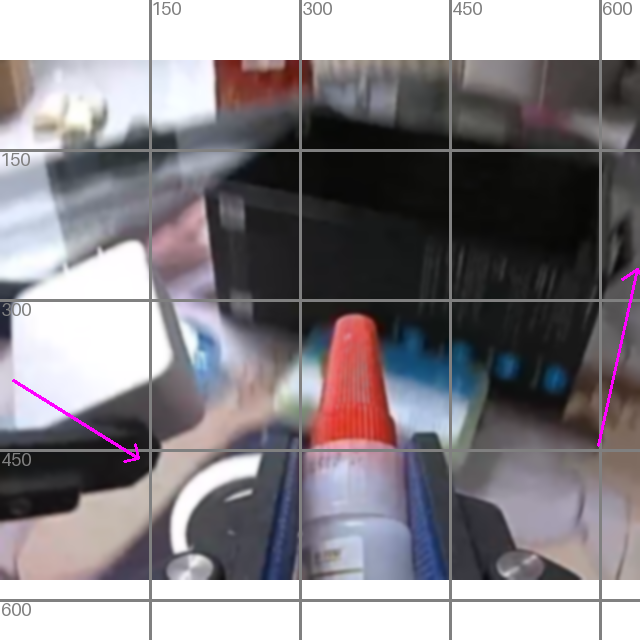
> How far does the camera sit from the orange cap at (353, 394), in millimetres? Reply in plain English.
Roughly 122 millimeters from the viewpoint.
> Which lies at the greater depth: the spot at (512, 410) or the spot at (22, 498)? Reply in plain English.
The spot at (512, 410), I'd say.
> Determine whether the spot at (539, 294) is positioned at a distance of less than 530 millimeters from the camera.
Yes.
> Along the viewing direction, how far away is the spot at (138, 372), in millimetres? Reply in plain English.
It's about 133 millimeters away.
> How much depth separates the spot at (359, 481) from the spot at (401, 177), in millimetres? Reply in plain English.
229 millimeters.
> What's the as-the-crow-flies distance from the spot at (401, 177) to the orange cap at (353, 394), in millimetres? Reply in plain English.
That's roughly 239 millimeters.
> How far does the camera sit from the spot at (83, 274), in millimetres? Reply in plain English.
160 millimeters or so.
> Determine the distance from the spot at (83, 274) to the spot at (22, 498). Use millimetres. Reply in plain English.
Estimated: 69 millimeters.
